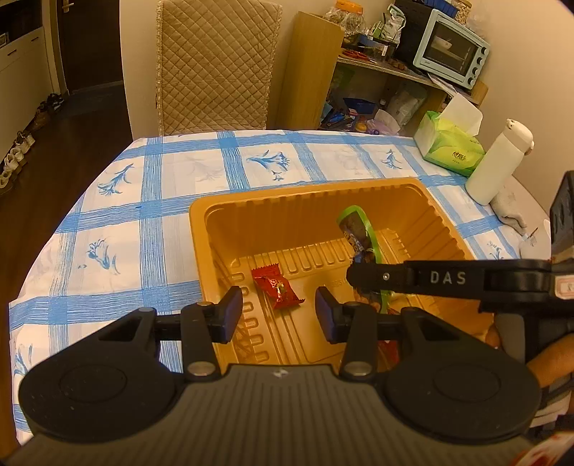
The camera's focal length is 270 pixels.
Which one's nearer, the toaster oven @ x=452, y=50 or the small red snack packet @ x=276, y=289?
the small red snack packet
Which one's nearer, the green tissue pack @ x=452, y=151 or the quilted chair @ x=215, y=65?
the green tissue pack
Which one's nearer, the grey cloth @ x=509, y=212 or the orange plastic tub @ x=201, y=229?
the orange plastic tub
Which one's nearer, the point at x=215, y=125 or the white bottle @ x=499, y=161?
the white bottle @ x=499, y=161
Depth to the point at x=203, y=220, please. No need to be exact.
It's 21 centimeters away.
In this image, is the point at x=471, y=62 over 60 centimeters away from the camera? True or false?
True.
